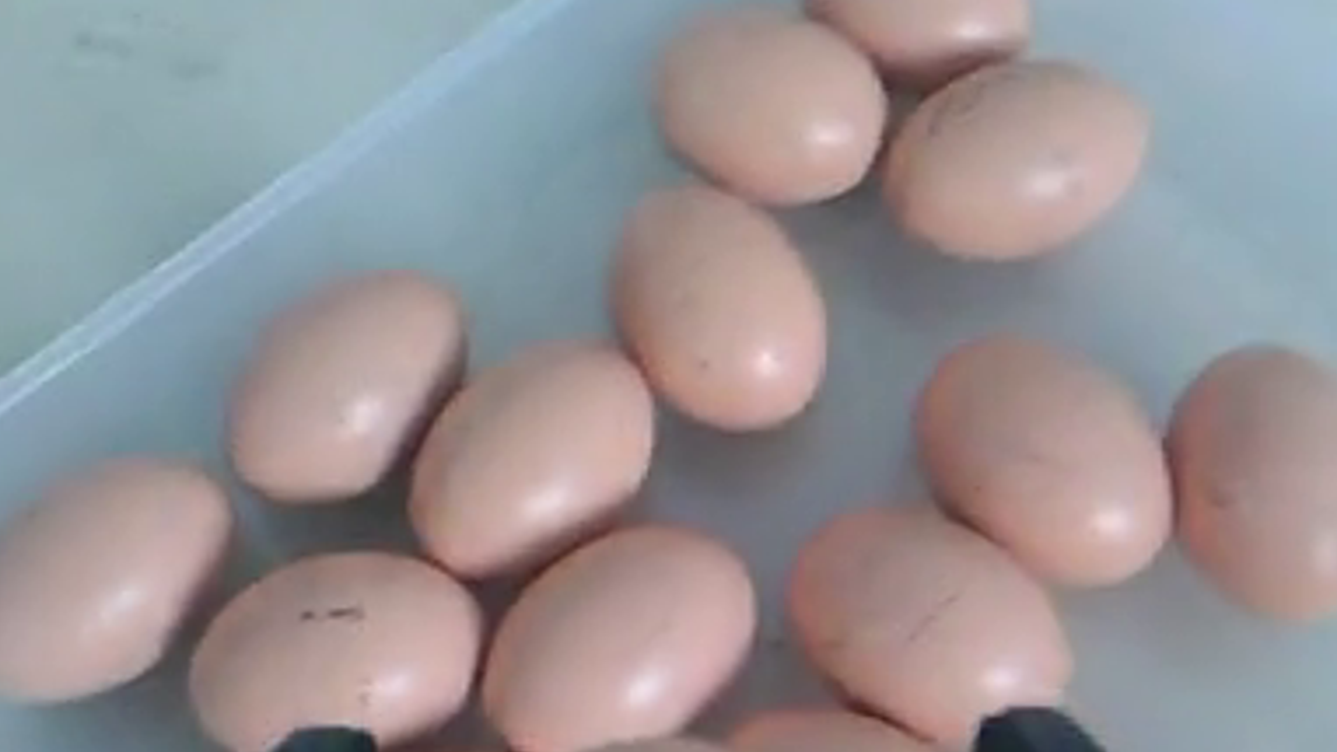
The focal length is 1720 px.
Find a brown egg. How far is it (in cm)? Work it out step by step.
Location: (78, 596)
Endpoints: (26, 510), (164, 649)
Size in pixels = √((164 − 26)² + (649 − 510)²) = 196 px
Actual size ≈ 3.9 cm
Distance from the camera = focal length × actual size / size in pixels = 1720 × 3.9 / 196 = 34.2 cm
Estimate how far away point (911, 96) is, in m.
0.390
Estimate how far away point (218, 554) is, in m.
0.350
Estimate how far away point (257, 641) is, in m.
0.326
